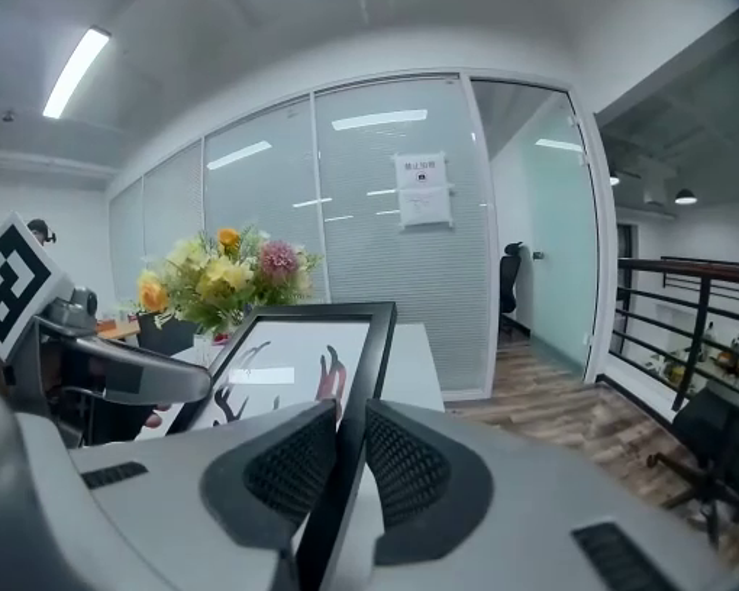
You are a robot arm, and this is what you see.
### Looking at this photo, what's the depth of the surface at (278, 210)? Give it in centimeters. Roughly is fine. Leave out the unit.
146

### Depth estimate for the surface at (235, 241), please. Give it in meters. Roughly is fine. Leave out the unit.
0.32

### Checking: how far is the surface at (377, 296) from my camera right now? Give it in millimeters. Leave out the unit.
1472

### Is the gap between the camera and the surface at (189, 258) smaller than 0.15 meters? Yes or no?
No.

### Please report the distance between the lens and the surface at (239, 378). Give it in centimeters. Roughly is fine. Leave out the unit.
15

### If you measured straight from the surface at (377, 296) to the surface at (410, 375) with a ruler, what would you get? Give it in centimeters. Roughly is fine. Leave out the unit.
97

